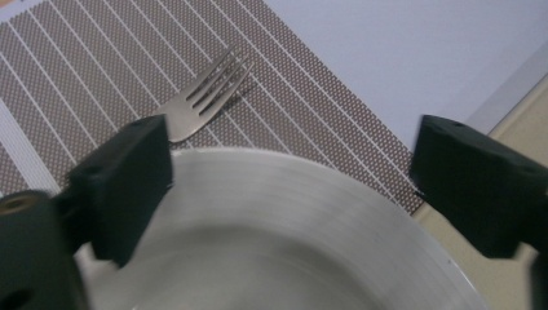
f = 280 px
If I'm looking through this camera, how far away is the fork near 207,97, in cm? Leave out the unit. 16
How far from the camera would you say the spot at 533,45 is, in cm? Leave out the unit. 17
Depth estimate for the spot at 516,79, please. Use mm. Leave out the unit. 166
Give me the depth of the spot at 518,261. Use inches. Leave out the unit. 5
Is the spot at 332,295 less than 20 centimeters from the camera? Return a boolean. true
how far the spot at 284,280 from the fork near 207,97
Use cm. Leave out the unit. 10
